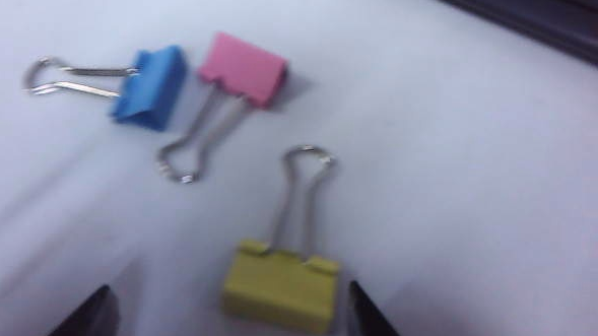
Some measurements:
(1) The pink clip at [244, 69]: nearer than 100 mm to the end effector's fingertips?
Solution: yes
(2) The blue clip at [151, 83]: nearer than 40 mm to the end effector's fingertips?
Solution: no
